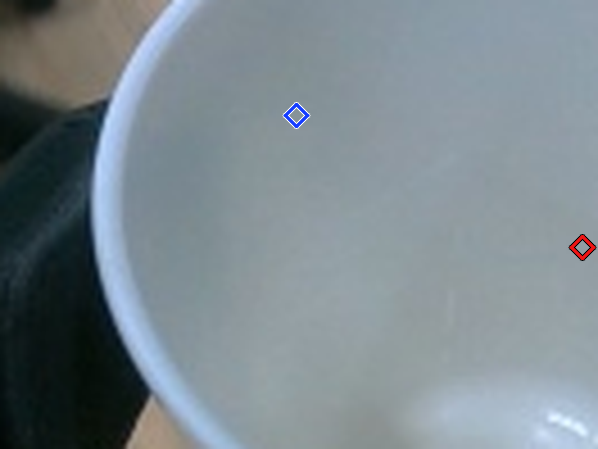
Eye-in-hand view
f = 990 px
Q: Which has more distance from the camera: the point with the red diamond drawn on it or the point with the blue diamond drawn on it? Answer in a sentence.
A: It's the point with the red diamond drawn on it.
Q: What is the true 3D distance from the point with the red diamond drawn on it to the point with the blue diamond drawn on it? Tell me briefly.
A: Straight line: 46 mm.
